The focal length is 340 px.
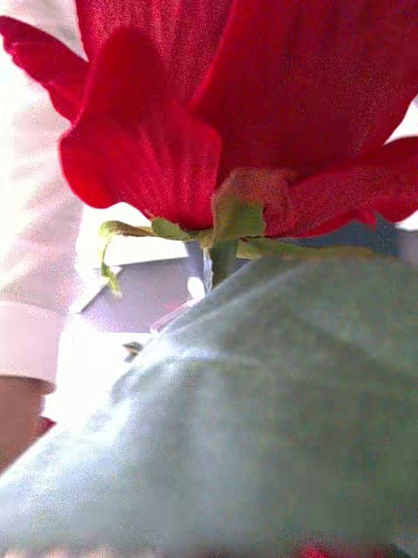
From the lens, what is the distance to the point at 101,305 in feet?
8.649

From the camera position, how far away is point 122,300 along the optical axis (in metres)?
2.564

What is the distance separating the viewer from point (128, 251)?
298.2cm

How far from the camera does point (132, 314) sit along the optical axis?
230.1 centimetres

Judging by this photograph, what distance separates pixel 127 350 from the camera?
2.419ft

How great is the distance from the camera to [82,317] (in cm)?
260.8

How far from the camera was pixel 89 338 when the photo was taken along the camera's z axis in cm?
85.1

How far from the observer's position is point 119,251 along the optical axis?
9.891 feet

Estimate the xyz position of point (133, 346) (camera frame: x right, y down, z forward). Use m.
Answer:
(-0.154, 0.144, 0.745)

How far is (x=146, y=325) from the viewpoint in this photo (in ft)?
6.921

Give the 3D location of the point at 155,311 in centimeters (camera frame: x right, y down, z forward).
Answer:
(-31.5, 20.1, 219.5)
